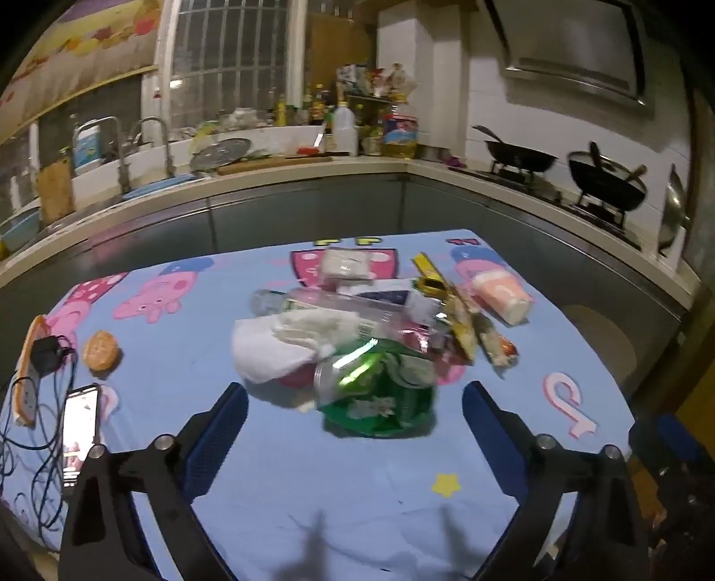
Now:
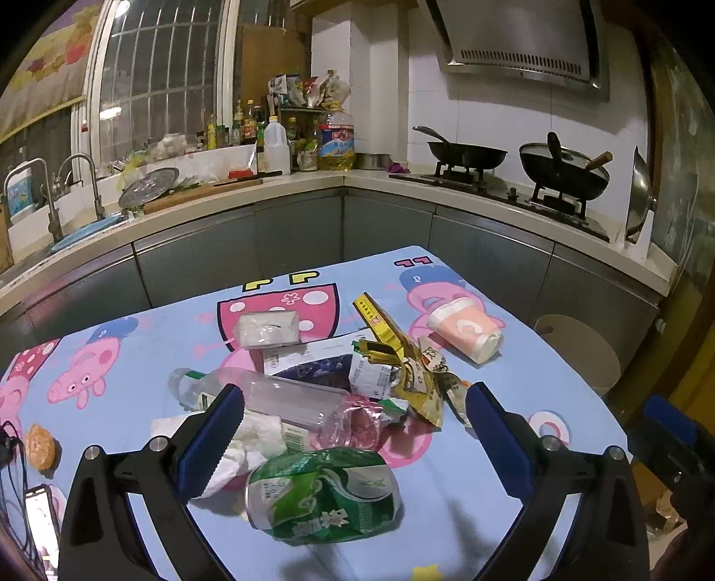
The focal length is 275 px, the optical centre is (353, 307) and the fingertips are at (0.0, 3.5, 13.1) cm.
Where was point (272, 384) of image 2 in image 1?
[346, 298]
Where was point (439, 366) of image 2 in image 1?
[477, 313]
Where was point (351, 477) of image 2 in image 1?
[405, 363]
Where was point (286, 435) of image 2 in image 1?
[359, 327]
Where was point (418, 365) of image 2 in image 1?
[461, 304]
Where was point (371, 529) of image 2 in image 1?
[410, 423]
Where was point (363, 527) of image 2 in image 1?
[404, 419]
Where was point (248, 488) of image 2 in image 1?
[319, 369]
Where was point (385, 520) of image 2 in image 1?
[423, 412]
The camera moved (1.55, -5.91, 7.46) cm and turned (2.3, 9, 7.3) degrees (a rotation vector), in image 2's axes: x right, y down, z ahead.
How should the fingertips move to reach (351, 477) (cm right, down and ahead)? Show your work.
In image 1: (405, 363)
Lens distortion: too large to triangulate
Depth: about 15.6 cm
Right of the camera: about -0.2 cm
Down from the camera: about 11.2 cm
Offset = (right, down, depth) - fingertips = (-0.2, 11.2, 15.6) - (0.0, 3.5, 13.1) = (-0.2, 7.7, 2.5) cm
Between the fingers? no
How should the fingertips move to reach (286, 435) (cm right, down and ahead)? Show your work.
In image 1: (359, 327)
Lens distortion: too large to triangulate
Depth: about 17.1 cm
Right of the camera: about -4.6 cm
Down from the camera: about 8.9 cm
Offset = (right, down, depth) - fingertips = (-4.6, 8.9, 17.1) - (0.0, 3.5, 13.1) = (-4.6, 5.4, 4.0) cm
Between the fingers? no
